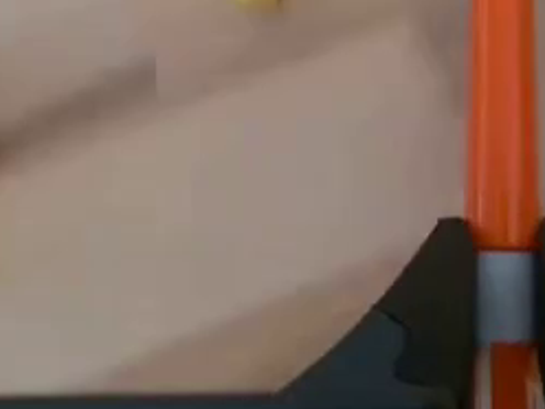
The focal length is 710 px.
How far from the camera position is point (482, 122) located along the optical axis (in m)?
0.099

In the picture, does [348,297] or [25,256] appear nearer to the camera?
[348,297]

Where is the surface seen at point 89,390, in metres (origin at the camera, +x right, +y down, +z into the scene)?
(-0.032, 0.033, 0.145)

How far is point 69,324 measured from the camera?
14.8 cm

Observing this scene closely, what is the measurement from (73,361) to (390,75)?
0.079 metres

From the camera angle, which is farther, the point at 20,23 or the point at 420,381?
the point at 20,23

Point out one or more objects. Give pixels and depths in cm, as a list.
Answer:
- orange marker (499, 93): 9.8 cm

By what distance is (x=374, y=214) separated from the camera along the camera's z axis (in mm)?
129

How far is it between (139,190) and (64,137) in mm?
20

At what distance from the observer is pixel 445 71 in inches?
4.97

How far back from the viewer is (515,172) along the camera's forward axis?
3.77 inches

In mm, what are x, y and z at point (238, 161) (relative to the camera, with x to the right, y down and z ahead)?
(-6, -8, 139)

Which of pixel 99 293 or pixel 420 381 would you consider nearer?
pixel 420 381

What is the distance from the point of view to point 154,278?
143mm

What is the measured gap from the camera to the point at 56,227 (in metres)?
0.151

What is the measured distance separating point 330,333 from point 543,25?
0.067m

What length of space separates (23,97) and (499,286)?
4.21 inches

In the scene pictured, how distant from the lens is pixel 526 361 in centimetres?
9.5
